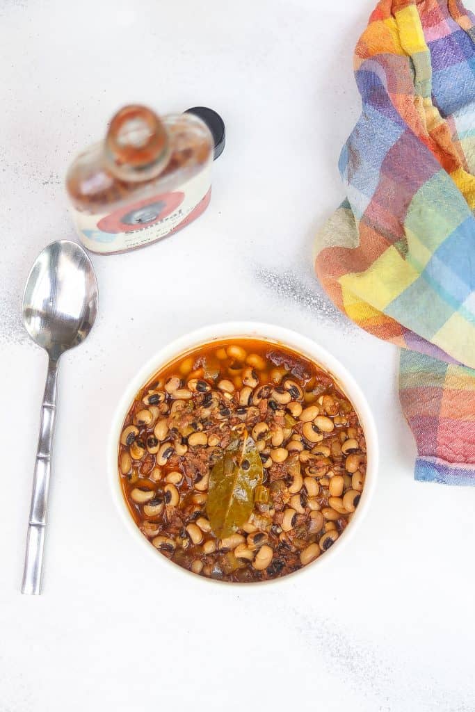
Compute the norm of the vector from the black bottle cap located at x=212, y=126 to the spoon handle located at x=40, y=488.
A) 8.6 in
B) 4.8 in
A)
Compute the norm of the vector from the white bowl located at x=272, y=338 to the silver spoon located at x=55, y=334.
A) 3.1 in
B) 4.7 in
B)
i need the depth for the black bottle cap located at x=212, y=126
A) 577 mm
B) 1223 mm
A)
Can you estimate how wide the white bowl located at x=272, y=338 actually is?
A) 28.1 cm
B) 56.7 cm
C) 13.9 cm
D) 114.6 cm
C)
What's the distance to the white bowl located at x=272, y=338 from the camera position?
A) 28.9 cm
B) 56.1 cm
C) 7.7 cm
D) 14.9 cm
B)
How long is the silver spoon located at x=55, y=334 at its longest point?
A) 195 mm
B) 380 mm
A)
